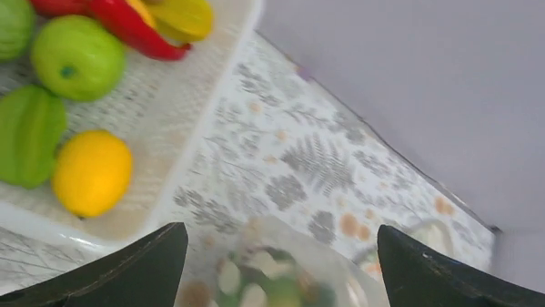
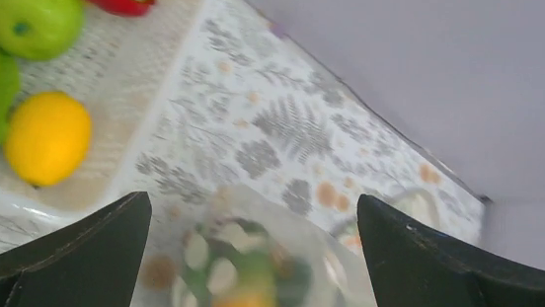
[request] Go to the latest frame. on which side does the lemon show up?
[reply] left
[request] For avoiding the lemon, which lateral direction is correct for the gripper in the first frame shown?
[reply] right
